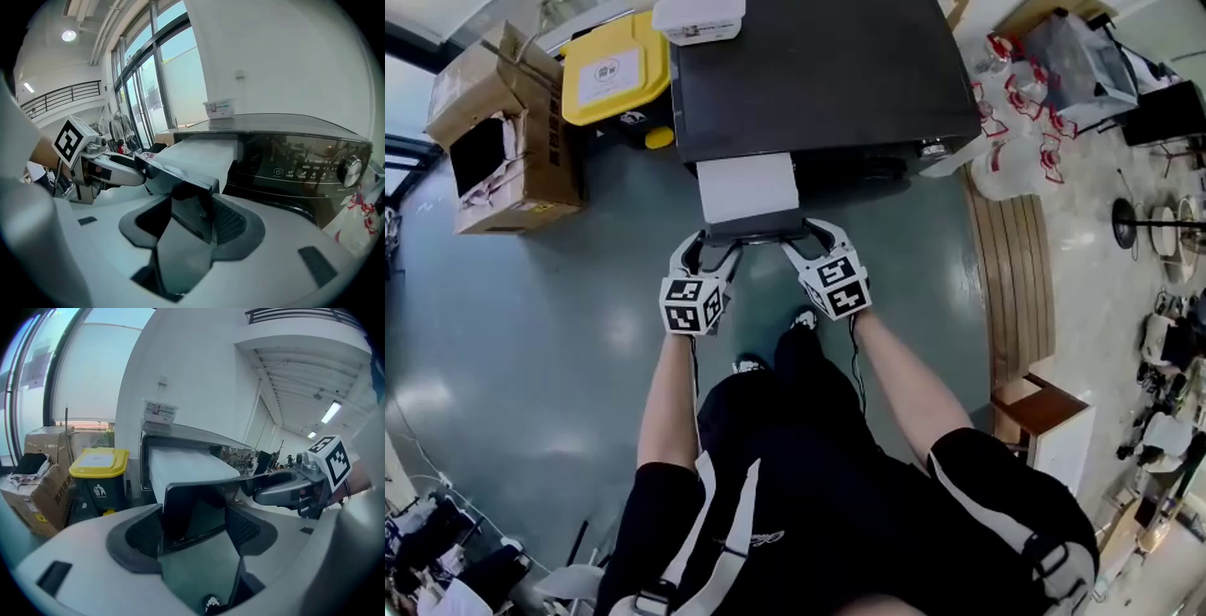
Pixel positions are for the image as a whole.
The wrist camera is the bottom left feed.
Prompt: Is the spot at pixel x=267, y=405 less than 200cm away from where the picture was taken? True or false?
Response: False.

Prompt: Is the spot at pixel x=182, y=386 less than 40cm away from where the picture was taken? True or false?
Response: False.

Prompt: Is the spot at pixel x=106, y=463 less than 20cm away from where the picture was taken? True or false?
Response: False.

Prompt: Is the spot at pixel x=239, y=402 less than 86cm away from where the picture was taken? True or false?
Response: False.

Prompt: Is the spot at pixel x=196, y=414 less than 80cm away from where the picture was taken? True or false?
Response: False.

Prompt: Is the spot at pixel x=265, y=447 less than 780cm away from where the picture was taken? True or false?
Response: True.

